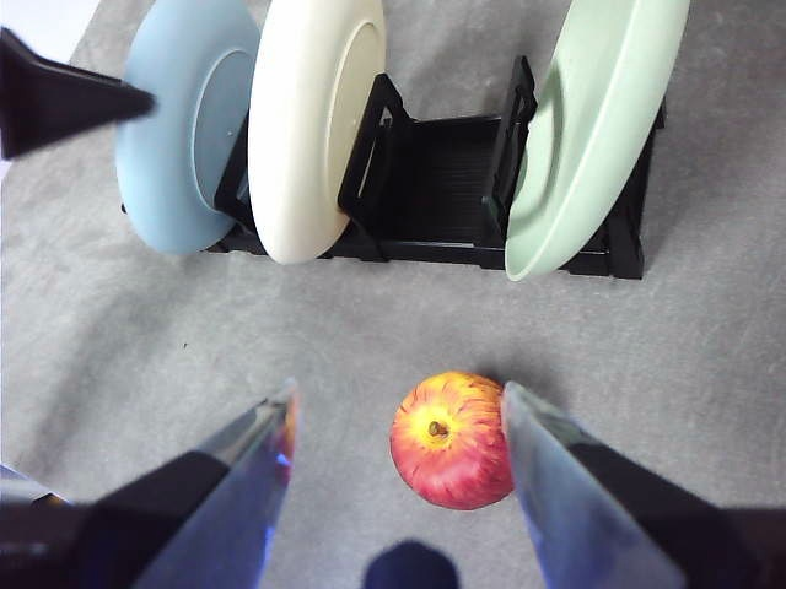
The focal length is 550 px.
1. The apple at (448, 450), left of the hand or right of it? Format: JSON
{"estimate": "right"}
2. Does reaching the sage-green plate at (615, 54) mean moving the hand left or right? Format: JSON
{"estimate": "right"}
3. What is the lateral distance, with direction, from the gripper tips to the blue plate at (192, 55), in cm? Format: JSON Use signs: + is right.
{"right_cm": -13.1}
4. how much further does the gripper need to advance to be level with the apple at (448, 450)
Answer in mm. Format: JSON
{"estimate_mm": 113}
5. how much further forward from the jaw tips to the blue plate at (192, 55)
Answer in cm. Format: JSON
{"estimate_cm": 26.3}
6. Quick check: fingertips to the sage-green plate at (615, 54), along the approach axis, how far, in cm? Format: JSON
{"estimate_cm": 9.1}
